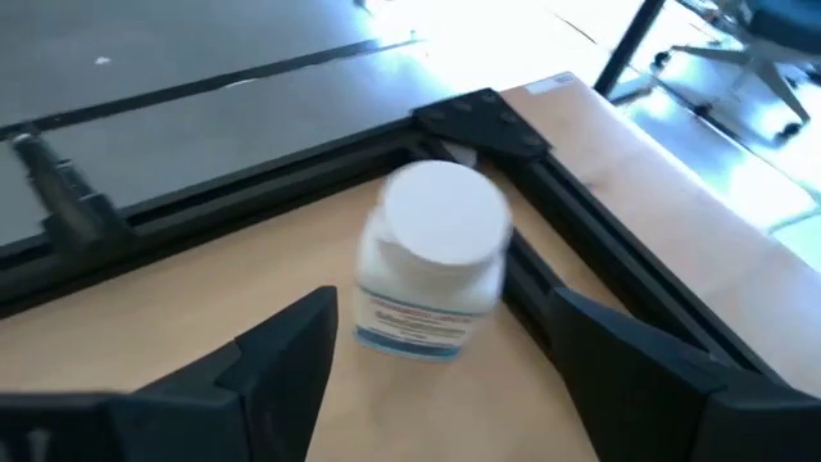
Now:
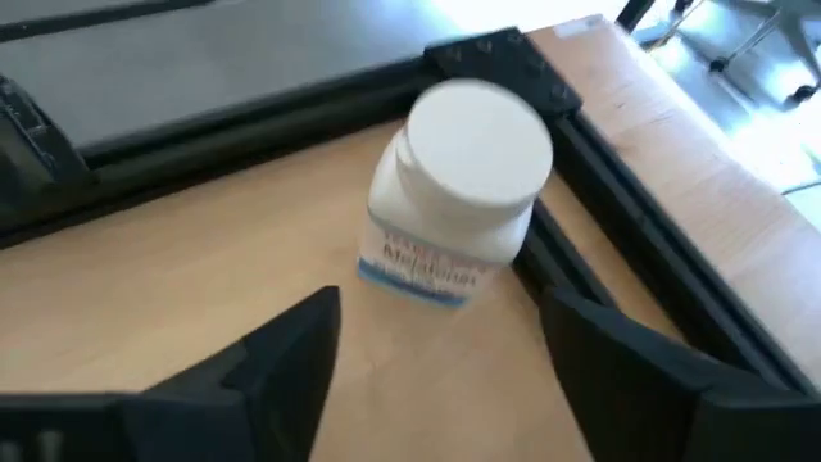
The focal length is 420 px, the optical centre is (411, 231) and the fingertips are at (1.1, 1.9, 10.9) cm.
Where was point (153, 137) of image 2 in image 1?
[179, 199]
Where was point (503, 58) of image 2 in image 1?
[480, 114]
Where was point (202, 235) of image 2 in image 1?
[218, 283]
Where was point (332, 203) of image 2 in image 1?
[331, 251]
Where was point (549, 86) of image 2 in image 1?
[520, 137]
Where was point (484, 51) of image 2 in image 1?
[464, 111]
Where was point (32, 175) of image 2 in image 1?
[83, 234]
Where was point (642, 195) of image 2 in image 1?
[612, 224]
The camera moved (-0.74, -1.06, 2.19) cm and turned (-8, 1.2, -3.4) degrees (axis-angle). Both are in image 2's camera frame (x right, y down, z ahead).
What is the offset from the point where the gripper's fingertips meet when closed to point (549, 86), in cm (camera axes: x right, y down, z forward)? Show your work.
Same point in image 1: (520, 137)
Lens distortion: small
Corrected for the turn = (520, 137) rotated by (8, -1.2, 3.4) degrees = (522, 81)
Shift in x = 522 − 549 = -27 px
Pixels from centre = 522 − 411 = 111 px
Depth = (focal length × move right − pixels from centre × move ahead) ÷ shift = (420 × (-0.74) − 111 × 2.19) ÷ (-27) = (-310.8 − 243.09) ÷ (-27) = -553.89 ÷ (-27) = 20.5 cm
Right of the camera = (x − centre x) × depth ÷ focal length = (549 − 411) × 20.5 ÷ 420 = 6.7 cm
Down from the camera = (y − centre y) × depth ÷ focal length = (86 − 231) × 20.5 ÷ 420 = -7.1 cm
From the fingertips = (right, down, depth) − fingertips = (6.7, -7.1, 20.5) − (1.1, 1.9, 10.9) = (5.6, -9.0, 9.6) cm
Between the fingers? no
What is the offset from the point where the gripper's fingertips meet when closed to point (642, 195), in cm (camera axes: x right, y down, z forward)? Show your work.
Same point in image 1: (612, 224)
Lens distortion: small
Corrected for the turn = (612, 224) rotated by (8, -1.2, 3.4) degrees = (605, 177)
Shift in x = 605 − 642 = -37 px
Pixels from centre = 605 − 411 = 194 px
Depth = (focal length × move right − pixels from centre × move ahead) ÷ shift = (420 × (-0.74) − 194 × 2.19) ÷ (-37) = (-310.8 − 424.86) ÷ (-37) = -735.66 ÷ (-37) = 19.9 cm
Right of the camera = (x − centre x) × depth ÷ focal length = (642 − 411) × 19.9 ÷ 420 = 10.9 cm
Down from the camera = (y − centre y) × depth ÷ focal length = (195 − 231) × 19.9 ÷ 420 = -1.7 cm
From the fingertips = (right, down, depth) − fingertips = (10.9, -1.7, 19.9) − (1.1, 1.9, 10.9) = (9.8, -3.6, 9.0) cm
Between the fingers? no
